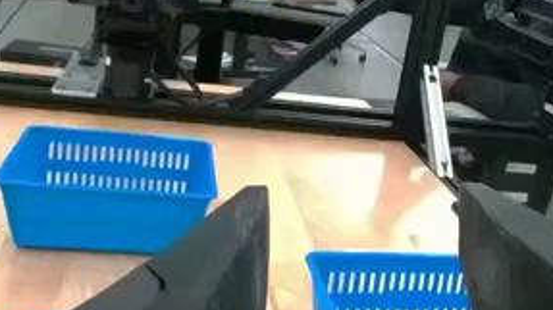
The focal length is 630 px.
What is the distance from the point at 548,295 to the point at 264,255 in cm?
4.3

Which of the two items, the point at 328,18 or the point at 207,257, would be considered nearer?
the point at 207,257

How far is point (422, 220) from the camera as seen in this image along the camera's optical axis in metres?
0.599

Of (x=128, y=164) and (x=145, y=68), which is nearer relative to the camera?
(x=128, y=164)

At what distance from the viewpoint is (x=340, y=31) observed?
30.59 inches

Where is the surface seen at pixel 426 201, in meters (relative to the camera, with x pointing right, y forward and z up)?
(0.155, 0.645, -0.047)

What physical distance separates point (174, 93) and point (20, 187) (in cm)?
35.6

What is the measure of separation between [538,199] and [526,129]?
98mm

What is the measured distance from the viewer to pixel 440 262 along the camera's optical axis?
406 millimetres

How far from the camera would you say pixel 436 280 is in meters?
0.409

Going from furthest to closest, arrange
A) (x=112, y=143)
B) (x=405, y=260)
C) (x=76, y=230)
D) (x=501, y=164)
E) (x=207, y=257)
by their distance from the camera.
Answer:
(x=501, y=164) → (x=112, y=143) → (x=76, y=230) → (x=405, y=260) → (x=207, y=257)

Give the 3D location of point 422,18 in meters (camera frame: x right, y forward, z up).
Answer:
(0.183, 0.762, 0.171)

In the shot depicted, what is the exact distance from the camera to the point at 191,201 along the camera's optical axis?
45.7 centimetres

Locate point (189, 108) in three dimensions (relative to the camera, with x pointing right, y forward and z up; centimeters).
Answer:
(-10.4, 76.0, 5.7)

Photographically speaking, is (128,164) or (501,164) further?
(501,164)

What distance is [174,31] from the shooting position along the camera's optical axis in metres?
0.773

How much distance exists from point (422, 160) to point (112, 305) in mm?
715

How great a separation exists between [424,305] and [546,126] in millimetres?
559

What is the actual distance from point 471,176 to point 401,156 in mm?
133

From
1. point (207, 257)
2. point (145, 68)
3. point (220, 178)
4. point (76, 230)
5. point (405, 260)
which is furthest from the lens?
point (145, 68)

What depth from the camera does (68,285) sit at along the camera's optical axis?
0.428 meters

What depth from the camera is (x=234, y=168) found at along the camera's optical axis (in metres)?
0.653

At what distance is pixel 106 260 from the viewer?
0.461 m
